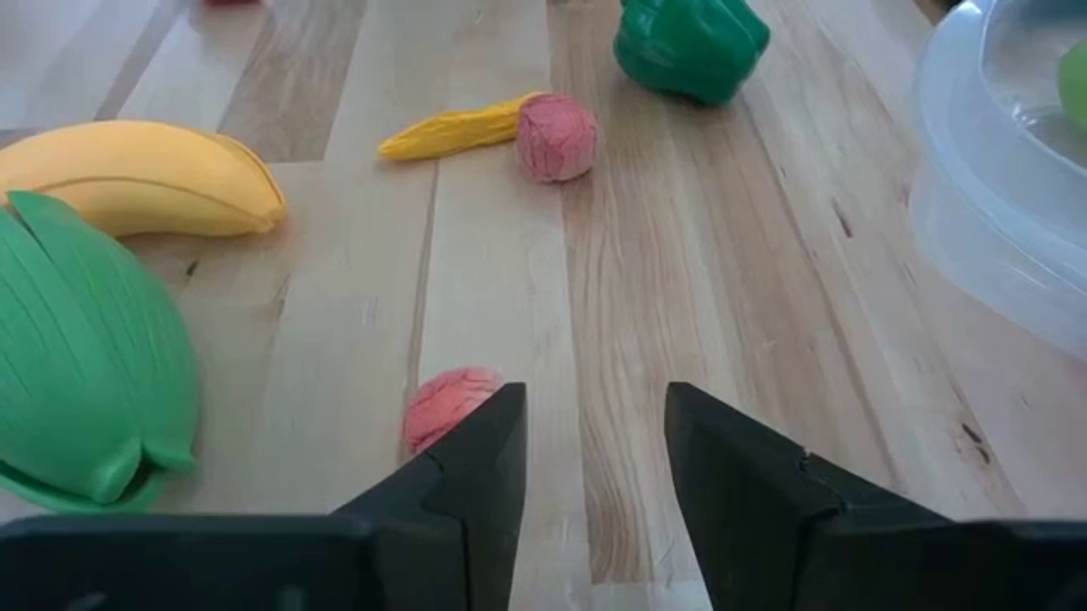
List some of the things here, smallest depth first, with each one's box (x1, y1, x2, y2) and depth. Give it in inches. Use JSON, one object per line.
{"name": "green round object", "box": [0, 192, 197, 513], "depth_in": 4.6}
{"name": "pink ball", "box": [403, 367, 501, 457], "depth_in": 4.9}
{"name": "clear plastic bowl", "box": [910, 0, 1087, 360], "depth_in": 5.2}
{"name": "yellow toy banana", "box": [0, 121, 285, 236], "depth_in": 6.4}
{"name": "pink ball", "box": [516, 93, 598, 182], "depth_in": 7.1}
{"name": "green toy bell pepper", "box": [613, 0, 771, 105], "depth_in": 7.7}
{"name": "yellow toy chili pepper", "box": [379, 92, 540, 161], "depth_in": 7.8}

